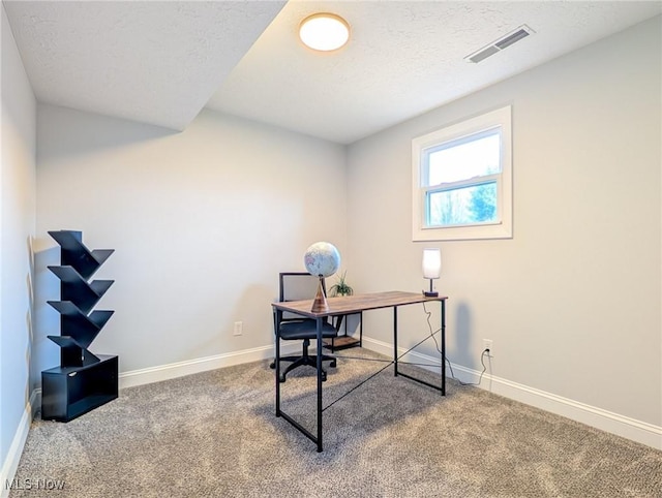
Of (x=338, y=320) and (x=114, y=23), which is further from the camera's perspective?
(x=338, y=320)

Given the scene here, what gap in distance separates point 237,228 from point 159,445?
74.5 inches

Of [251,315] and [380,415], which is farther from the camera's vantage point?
[251,315]

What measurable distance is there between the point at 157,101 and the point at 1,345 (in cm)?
174

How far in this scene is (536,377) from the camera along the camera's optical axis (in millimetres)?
2320

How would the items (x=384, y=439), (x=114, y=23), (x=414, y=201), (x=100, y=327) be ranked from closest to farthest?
(x=114, y=23) < (x=384, y=439) < (x=100, y=327) < (x=414, y=201)

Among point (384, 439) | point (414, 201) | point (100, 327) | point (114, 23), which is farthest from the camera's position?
point (414, 201)

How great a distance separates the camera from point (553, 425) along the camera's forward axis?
204 cm

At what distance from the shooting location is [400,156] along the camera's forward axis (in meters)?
3.36

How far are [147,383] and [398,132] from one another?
3.26 metres

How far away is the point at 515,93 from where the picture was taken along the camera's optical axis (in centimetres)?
246

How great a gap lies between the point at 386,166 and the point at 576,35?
5.96 feet

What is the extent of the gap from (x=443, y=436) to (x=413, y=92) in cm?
252

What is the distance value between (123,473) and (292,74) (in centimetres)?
263

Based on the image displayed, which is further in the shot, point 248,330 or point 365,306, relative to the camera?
point 248,330

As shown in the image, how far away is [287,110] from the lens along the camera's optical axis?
3045 mm

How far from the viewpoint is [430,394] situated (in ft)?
8.21

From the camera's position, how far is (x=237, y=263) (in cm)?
320

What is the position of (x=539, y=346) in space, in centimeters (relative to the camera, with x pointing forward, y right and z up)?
(232, 148, -69)

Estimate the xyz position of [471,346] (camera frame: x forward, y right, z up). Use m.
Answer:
(2.72, 1.17, -0.81)

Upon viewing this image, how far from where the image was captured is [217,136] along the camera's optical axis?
3.08m

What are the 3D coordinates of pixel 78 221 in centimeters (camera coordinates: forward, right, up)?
(246, -191, 21)

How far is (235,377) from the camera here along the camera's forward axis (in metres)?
2.81
